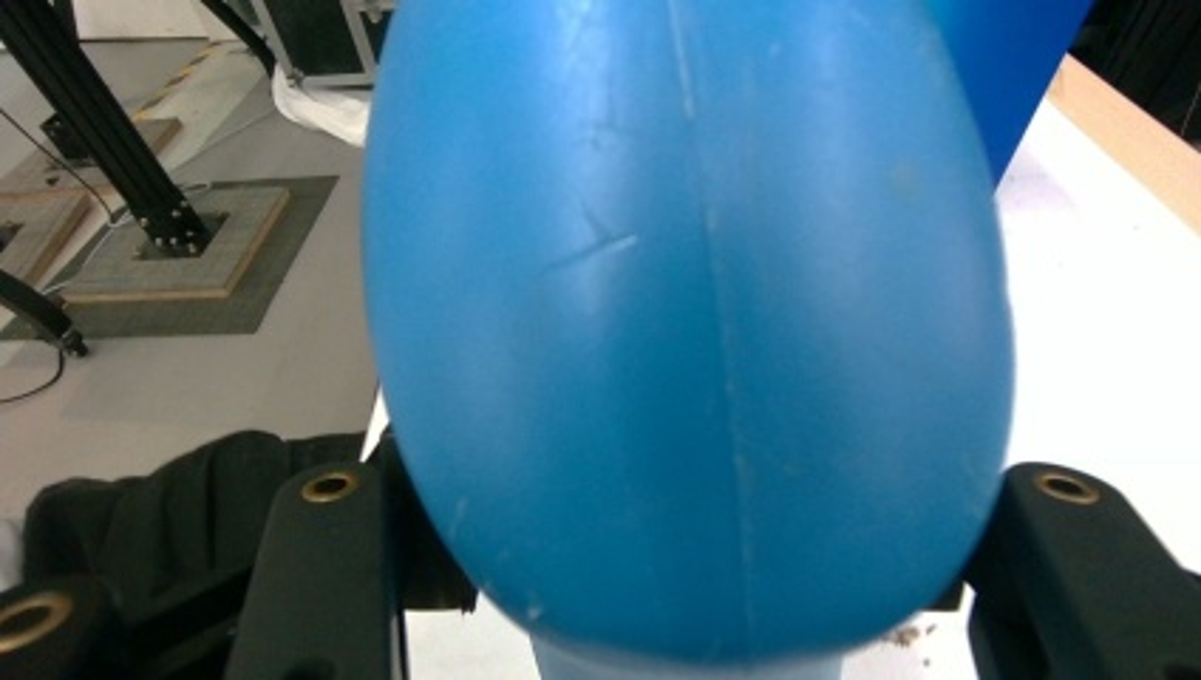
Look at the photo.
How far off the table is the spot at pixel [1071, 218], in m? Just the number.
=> 0.000
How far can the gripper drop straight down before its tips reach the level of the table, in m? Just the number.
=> 0.176
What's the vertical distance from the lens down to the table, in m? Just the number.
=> 0.263
